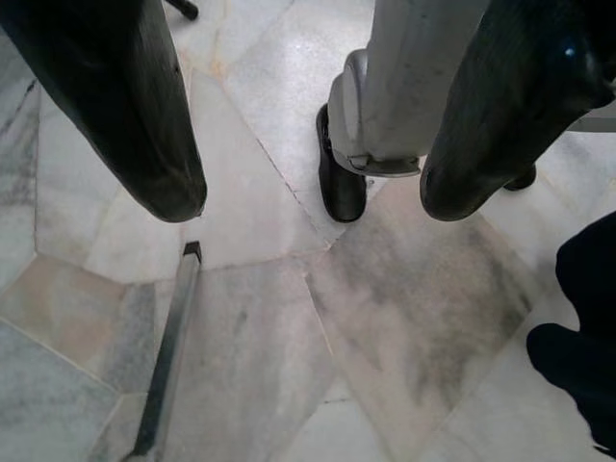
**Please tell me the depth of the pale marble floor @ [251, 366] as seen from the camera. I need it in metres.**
The depth is 0.595 metres.

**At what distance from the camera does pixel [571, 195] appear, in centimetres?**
Depth: 62.7 centimetres.

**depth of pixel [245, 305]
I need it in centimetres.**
The depth is 60.5 centimetres.

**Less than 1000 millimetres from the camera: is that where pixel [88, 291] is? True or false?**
true

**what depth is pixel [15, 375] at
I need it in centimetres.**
I'd say 58.6 centimetres.

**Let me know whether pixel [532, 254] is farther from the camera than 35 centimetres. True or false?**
true

